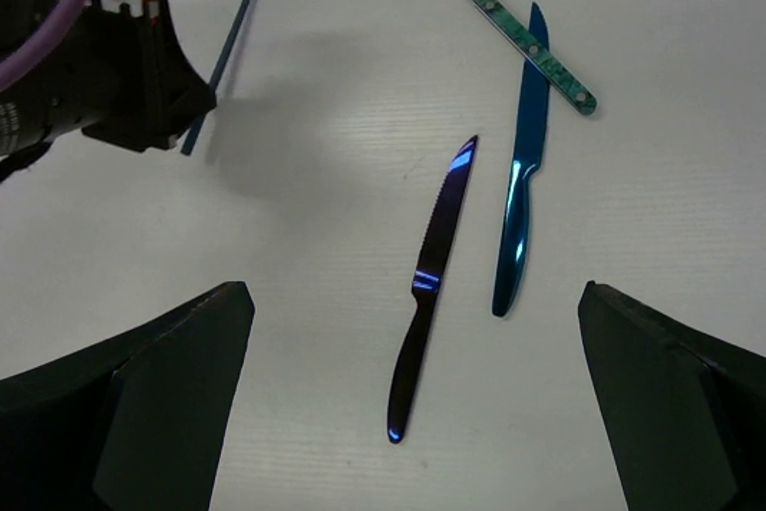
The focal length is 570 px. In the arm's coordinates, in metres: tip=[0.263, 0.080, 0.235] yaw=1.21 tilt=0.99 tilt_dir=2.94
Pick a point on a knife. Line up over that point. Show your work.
Knife: at (442, 224)
Spot straight below the gripper: (501, 285)
Offset right in the picture: about -0.039 m
Offset up in the picture: about 0.042 m
Picture right, in the arm's axes = (cos(yaw), sin(yaw)) = (cos(1.21), sin(1.21)) = (0.353, 0.936)
Picture up, in the arm's axes = (-sin(yaw), cos(yaw)) = (-0.936, 0.353)
Move = offset right * picture right + offset up * picture up = -0.039 * (0.353, 0.936) + 0.042 * (-0.936, 0.353) = (-0.053, -0.022) m
New position = tip + move = (0.263, 0.080) + (-0.053, -0.022) = (0.210, 0.058) m
Distance to move = sqrt((-0.053)^2 + (-0.022)^2) = 0.057 m
Lined up before the move (within 0.02 m)? 0.057 >= 0.02, so no
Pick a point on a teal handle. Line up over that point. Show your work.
Teal handle: at (512, 30)
Spot straight below the gripper: (501, 285)
Offset right in the picture: about 0.013 m
Offset up in the picture: about 0.170 m
Picture right, in the arm's axes = (cos(yaw), sin(yaw)) = (cos(1.21), sin(1.21)) = (0.353, 0.936)
Picture up, in the arm's axes = (-sin(yaw), cos(yaw)) = (-0.936, 0.353)
Move = offset right * picture right + offset up * picture up = 0.013 * (0.353, 0.936) + 0.170 * (-0.936, 0.353) = (-0.155, 0.072) m
New position = tip + move = (0.263, 0.080) + (-0.155, 0.072) = (0.108, 0.152) m
Distance to move = sqrt((-0.155)^2 + 0.072^2) = 0.171 m
Lined up before the move (within 0.02 m)? 0.171 >= 0.02, so no
